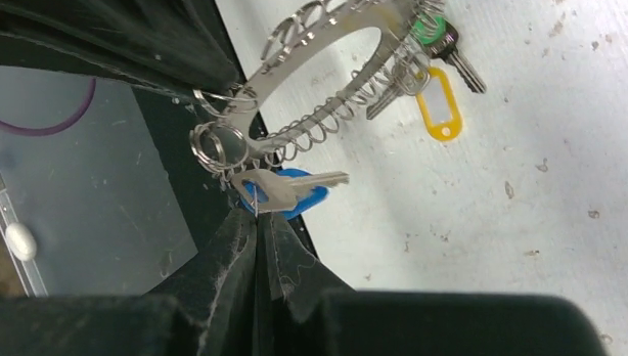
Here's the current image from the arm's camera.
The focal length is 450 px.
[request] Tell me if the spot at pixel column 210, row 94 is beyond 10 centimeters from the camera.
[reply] yes
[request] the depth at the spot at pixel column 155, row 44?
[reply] I'd say 14.3 centimeters.
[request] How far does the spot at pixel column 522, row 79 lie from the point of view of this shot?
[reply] Depth: 27.1 centimeters.
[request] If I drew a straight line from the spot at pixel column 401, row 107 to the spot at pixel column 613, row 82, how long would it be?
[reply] Roughly 11.6 centimeters.
